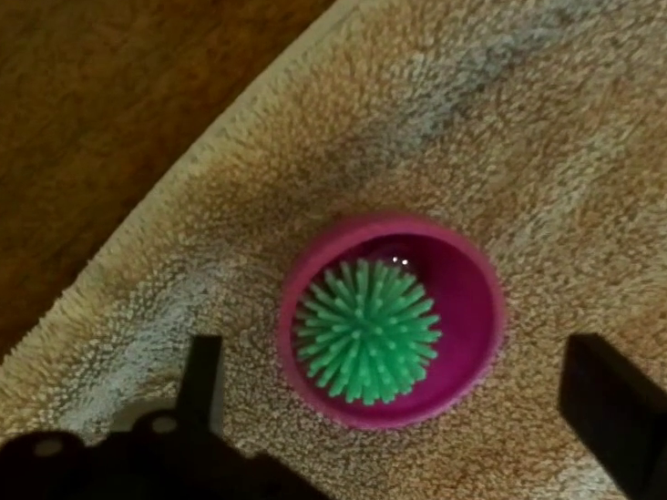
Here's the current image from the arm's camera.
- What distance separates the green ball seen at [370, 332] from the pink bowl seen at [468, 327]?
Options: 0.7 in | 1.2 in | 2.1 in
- 1.2 in
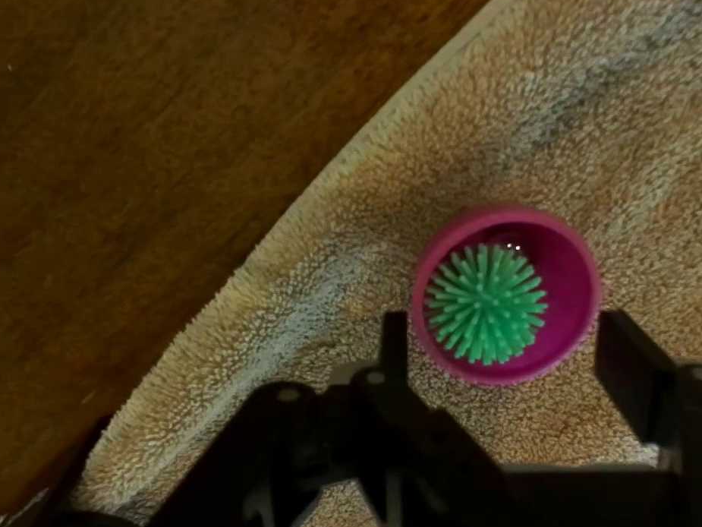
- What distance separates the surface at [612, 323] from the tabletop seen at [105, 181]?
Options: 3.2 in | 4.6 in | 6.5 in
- 6.5 in
